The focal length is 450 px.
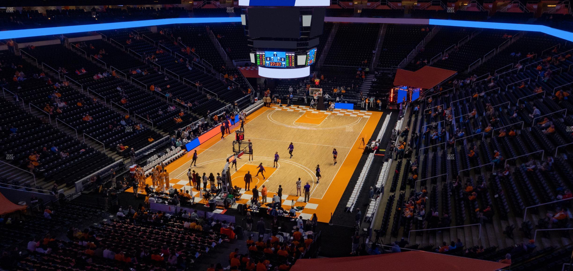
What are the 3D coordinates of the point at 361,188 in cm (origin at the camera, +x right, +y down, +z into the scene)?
(396, 281, 2352)

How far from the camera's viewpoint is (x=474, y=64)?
39.8 metres

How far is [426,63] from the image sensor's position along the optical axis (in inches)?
1705

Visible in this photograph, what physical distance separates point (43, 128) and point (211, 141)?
421 inches

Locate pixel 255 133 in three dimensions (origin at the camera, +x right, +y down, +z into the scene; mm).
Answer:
(-2339, -115, 33625)

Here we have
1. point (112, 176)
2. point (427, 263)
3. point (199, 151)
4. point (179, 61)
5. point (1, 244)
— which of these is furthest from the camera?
point (179, 61)

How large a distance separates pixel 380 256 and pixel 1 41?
3387cm

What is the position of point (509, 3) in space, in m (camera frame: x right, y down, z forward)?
(21.60, -12.74, 43.16)

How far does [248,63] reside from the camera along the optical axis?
47.7m

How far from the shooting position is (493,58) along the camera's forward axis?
3850cm

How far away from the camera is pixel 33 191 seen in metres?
22.2

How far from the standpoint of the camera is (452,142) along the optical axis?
24.9 m

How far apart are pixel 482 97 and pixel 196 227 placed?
2231cm

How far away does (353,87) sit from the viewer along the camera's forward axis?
4322 cm

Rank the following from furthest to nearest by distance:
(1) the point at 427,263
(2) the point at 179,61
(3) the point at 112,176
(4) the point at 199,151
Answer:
1. (2) the point at 179,61
2. (4) the point at 199,151
3. (3) the point at 112,176
4. (1) the point at 427,263

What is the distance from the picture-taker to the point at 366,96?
139 feet

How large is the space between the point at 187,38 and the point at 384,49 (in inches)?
832

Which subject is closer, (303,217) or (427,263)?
(427,263)

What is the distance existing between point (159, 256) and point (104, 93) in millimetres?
20607

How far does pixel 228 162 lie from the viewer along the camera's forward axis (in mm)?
23031

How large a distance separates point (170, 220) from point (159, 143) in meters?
10.9

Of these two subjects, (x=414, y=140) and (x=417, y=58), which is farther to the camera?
(x=417, y=58)

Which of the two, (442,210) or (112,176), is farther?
(112,176)
